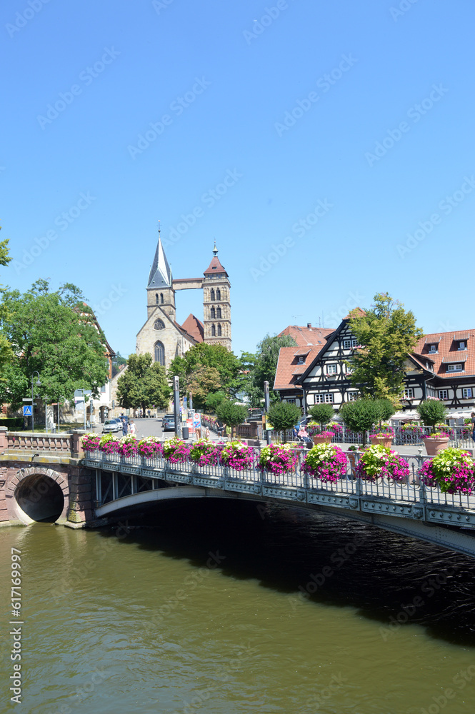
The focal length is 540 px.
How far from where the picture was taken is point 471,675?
420 inches

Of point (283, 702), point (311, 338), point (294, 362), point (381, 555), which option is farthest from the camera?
point (311, 338)

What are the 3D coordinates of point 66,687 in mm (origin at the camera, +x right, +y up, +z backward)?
(-3688, -7136, -11742)

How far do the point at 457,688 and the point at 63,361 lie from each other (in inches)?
1395

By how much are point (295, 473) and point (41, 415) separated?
40245mm

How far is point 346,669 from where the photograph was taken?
11.4 meters

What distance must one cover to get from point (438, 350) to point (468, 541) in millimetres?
33978

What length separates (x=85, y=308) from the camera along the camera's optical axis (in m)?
50.2

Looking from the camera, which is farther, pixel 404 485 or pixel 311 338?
pixel 311 338

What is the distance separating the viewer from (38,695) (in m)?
11.5

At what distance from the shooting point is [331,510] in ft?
46.2

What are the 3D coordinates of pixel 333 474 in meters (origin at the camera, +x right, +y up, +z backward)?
(2.36, -2.90, -13.41)

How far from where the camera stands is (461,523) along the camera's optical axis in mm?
10766

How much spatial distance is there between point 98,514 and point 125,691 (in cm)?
1468

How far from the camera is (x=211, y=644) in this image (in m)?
13.1

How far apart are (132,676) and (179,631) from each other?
2150mm

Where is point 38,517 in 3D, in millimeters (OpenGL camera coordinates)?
(-10356, -8333, -28250)

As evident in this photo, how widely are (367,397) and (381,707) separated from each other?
22843 millimetres

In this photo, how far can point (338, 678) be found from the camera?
1107 cm

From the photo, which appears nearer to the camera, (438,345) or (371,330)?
(371,330)

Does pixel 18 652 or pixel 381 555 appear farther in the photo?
pixel 381 555

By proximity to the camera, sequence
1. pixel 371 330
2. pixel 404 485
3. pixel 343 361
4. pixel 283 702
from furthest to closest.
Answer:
pixel 343 361, pixel 371 330, pixel 404 485, pixel 283 702

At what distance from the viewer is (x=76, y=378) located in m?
42.0
